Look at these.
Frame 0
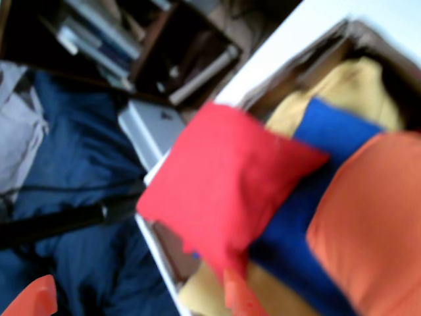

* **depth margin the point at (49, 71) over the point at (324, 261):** 16.2 inches.
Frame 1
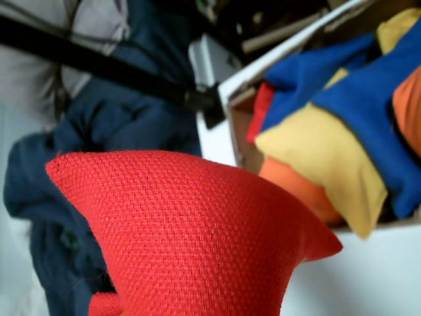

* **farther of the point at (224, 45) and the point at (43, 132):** The point at (224, 45).
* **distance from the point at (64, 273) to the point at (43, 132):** 16.4 inches.
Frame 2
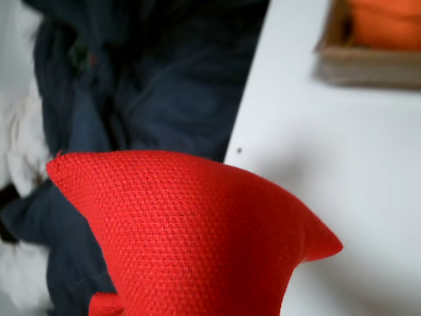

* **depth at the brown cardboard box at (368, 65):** 7.6 inches.
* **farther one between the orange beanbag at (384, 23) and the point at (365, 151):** The point at (365, 151).
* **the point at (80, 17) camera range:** 19.8 inches.
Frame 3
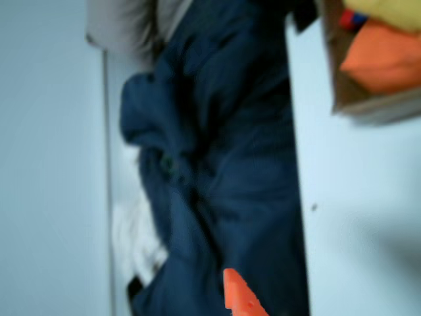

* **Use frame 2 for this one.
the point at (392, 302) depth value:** 8.9 inches.
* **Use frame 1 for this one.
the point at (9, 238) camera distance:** 32.6 inches.
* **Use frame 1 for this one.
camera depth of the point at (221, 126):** 13.1 inches.
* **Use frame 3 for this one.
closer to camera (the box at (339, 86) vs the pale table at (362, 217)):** The box.
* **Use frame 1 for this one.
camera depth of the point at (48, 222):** 28.1 inches.
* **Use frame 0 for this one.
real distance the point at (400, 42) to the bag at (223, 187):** 5.9 inches.
